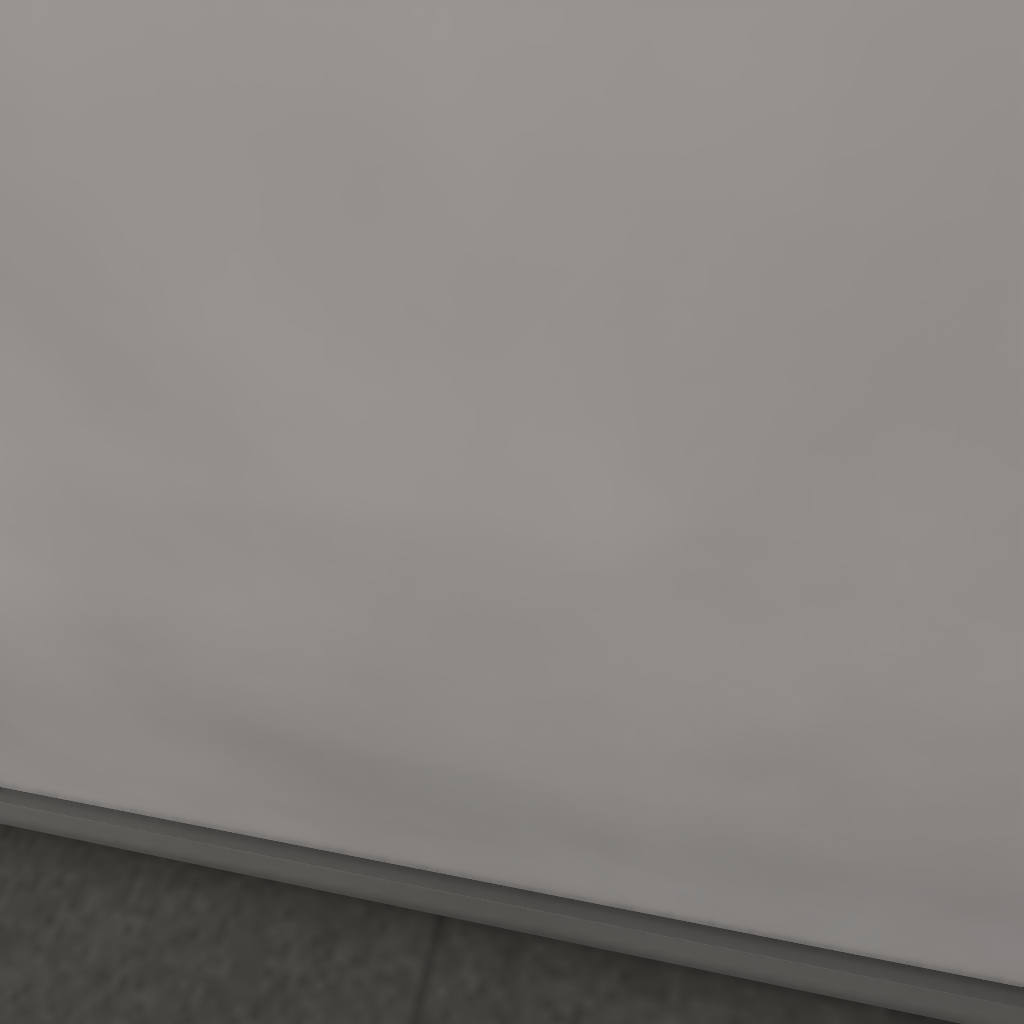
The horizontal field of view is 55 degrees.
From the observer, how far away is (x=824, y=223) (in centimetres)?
17.7

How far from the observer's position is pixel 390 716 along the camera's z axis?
0.449 meters

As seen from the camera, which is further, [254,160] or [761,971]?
[761,971]

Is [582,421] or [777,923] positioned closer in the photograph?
[582,421]

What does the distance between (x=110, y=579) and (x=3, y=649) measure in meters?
0.151

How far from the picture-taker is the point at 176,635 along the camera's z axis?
424 millimetres

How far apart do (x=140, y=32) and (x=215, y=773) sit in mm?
512

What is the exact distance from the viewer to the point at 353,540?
12.47 inches

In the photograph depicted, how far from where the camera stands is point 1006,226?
0.555 feet

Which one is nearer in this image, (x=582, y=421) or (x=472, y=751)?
(x=582, y=421)

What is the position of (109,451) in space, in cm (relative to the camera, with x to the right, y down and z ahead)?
(-12.5, -1.9, 30.4)

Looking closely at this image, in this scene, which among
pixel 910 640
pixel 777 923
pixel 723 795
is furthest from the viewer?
pixel 777 923

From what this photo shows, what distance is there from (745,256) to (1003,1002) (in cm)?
59.1

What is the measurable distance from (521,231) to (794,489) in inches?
3.84

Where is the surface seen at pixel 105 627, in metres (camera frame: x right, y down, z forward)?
(-0.180, 0.051, 0.436)

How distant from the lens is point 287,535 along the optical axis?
0.324 metres

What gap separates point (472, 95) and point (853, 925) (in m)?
0.544

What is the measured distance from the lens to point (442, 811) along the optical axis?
22.17 inches

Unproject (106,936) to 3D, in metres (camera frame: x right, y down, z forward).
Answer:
(-0.335, 0.350, 0.811)

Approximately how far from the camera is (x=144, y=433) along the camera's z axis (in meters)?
0.291

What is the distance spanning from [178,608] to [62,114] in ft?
0.783

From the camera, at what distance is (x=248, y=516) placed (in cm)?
31.9

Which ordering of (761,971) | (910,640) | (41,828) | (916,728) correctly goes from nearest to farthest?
(910,640) → (916,728) → (761,971) → (41,828)
